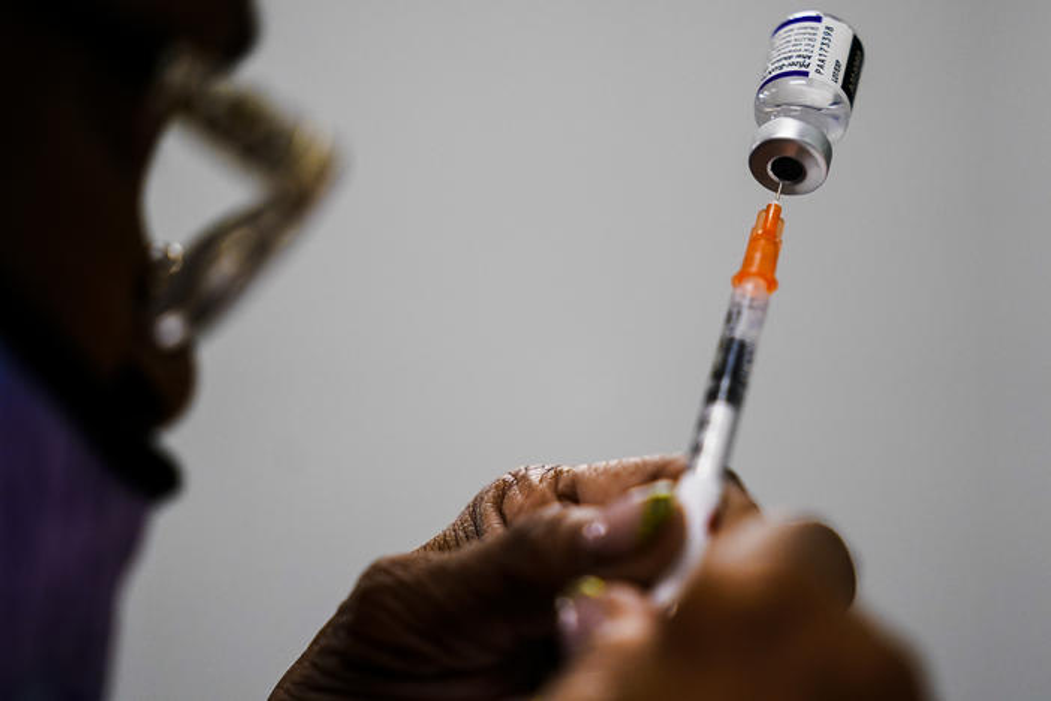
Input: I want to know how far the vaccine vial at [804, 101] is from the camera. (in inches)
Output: 8.8 inches.
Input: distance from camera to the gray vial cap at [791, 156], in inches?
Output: 8.5 inches.
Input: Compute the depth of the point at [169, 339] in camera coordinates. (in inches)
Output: 6.0 inches.
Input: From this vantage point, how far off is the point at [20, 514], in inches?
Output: 5.5 inches.
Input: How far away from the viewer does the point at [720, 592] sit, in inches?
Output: 5.4 inches.
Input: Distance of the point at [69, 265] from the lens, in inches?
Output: 5.5 inches.
